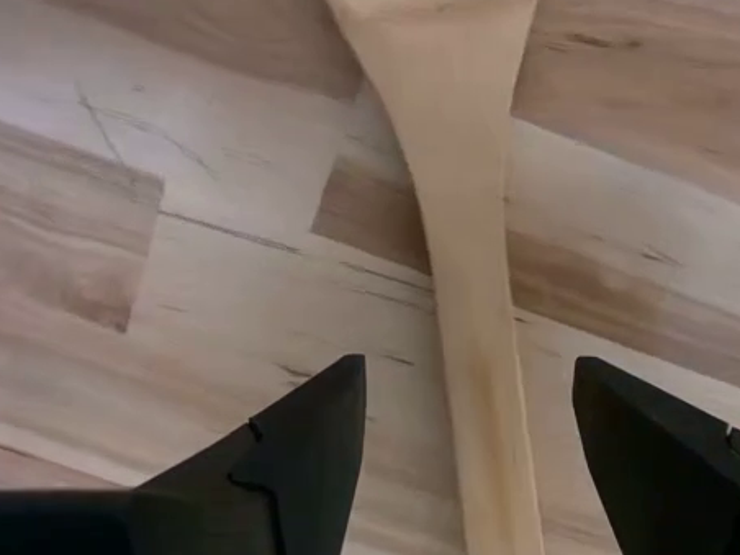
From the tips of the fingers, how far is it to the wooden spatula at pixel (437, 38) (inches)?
3.2 inches from the fingertips.
